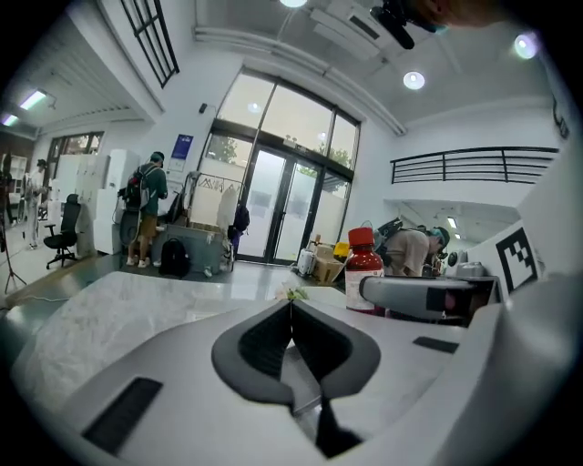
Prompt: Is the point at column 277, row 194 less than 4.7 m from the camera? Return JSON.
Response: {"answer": true}

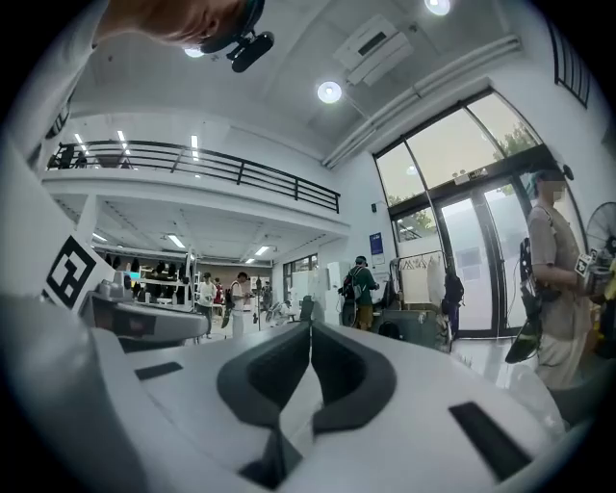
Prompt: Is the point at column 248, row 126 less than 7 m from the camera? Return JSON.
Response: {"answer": true}

